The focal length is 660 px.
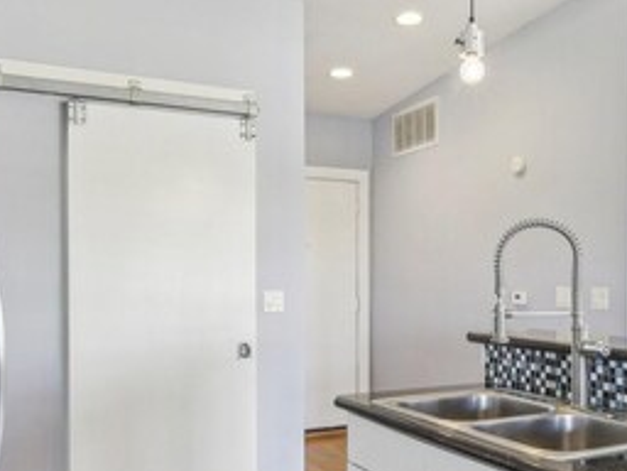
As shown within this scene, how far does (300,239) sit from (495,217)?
1.31 metres

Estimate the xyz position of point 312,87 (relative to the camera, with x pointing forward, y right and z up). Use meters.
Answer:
(4.99, 0.01, 1.07)

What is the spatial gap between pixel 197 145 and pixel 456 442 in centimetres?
226

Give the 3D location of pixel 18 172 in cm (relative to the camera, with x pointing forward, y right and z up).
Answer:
(309, -130, 27)

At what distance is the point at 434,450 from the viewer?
1.61 meters

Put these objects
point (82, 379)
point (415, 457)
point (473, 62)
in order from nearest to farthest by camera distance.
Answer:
1. point (415, 457)
2. point (473, 62)
3. point (82, 379)

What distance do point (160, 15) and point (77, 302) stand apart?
57.0 inches

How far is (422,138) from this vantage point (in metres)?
4.94

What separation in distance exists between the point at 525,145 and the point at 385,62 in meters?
1.19

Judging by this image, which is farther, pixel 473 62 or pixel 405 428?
pixel 473 62

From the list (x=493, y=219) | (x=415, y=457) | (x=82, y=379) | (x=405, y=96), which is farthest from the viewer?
(x=405, y=96)

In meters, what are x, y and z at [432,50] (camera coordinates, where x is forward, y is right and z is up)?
(4.32, 0.78, 1.18)

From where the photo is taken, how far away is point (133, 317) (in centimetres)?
319

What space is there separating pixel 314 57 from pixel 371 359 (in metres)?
2.53

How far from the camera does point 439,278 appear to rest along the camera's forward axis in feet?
15.4

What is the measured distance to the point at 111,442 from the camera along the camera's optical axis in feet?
10.2

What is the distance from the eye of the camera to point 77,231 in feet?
10.2

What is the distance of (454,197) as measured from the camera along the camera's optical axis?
4540 mm

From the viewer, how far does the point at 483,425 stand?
1.79 m

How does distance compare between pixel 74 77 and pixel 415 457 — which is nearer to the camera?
pixel 415 457

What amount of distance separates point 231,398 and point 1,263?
122 centimetres

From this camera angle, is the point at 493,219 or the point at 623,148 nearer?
the point at 623,148

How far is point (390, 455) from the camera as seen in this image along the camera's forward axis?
5.84 feet
